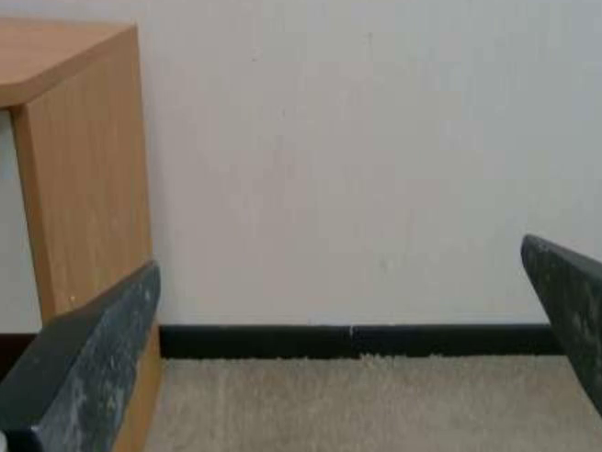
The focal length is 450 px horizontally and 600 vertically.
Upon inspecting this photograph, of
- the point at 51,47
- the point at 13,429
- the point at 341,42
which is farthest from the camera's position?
the point at 341,42

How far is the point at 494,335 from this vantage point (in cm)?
88.3

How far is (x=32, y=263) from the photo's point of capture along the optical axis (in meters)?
0.376

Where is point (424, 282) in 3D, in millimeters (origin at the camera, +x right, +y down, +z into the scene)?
(229, 78, 831)

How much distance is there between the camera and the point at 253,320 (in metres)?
0.826

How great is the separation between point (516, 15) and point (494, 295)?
1.262ft

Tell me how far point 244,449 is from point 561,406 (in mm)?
570

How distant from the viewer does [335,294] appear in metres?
0.823

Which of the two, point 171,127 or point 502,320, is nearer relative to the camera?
point 171,127

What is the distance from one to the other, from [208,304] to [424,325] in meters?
0.407

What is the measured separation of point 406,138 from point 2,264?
572 mm

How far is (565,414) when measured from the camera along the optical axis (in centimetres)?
79.2

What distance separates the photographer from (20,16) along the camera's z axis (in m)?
0.631

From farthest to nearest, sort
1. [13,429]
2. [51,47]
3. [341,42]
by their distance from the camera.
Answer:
[341,42], [51,47], [13,429]

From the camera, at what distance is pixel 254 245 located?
77.7 centimetres

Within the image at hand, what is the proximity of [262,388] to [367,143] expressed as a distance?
36.6cm

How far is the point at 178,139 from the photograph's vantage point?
706mm

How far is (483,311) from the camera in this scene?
0.862 metres

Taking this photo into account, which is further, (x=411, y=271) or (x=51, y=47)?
(x=411, y=271)

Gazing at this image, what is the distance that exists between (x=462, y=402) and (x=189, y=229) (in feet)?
1.753

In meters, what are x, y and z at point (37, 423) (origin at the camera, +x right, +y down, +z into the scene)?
(-0.042, 0.024, 0.073)

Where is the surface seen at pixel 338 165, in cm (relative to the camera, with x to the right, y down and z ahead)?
(6.3, -7.5, 74.3)
